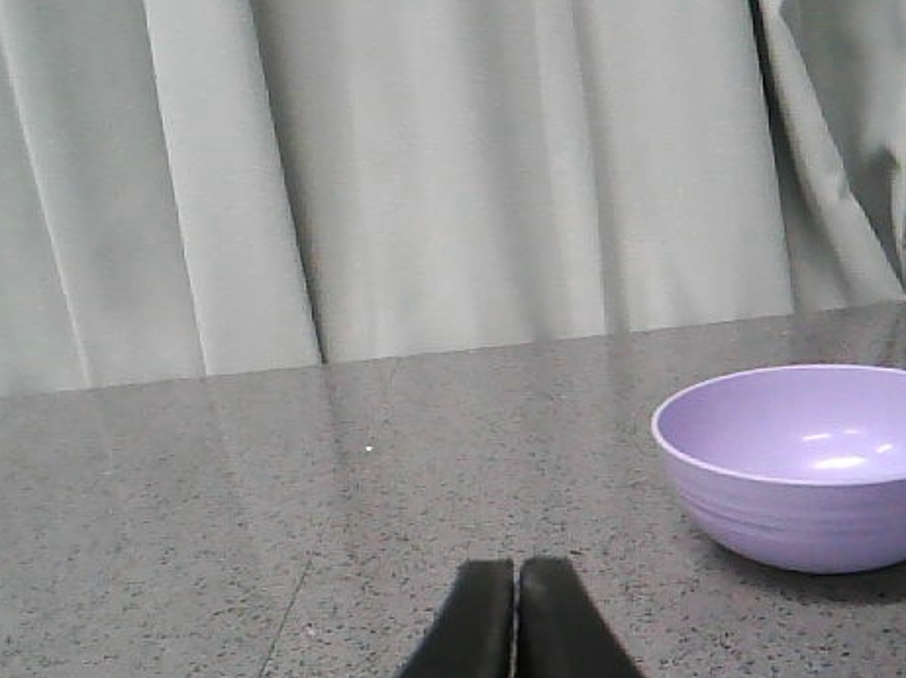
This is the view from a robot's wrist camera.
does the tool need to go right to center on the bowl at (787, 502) yes
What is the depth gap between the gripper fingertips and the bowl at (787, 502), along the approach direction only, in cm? approximately 21.6cm
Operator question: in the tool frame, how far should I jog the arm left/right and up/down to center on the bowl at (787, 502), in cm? 10.3cm right, then 9.9cm down
